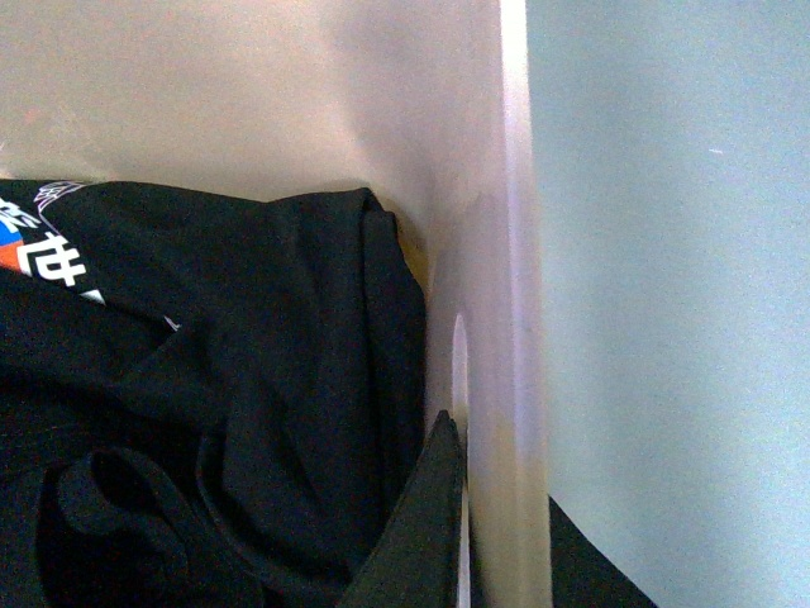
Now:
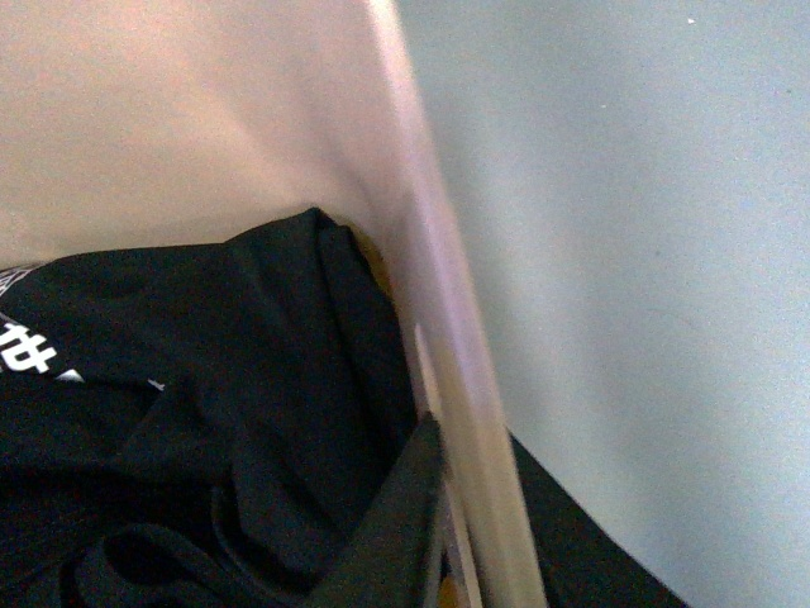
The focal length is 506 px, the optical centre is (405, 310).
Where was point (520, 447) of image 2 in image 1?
on the gripper
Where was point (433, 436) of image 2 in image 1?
on the gripper
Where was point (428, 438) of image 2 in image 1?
on the gripper
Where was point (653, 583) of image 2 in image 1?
on the gripper
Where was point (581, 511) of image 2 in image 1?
on the gripper
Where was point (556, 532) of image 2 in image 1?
on the gripper
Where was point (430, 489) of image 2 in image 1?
on the gripper
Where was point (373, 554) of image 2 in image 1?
on the gripper
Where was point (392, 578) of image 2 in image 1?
on the gripper
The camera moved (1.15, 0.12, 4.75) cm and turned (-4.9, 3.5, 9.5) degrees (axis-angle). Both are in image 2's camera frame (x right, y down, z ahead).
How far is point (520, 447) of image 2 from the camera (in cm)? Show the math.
Same point in image 1: it moves with the camera, so can't triangulate
Estimated depth ~ 8.3 cm
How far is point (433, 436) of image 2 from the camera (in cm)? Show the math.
Same point in image 1: it moves with the camera, so can't triangulate
Estimated depth ~ 8.5 cm
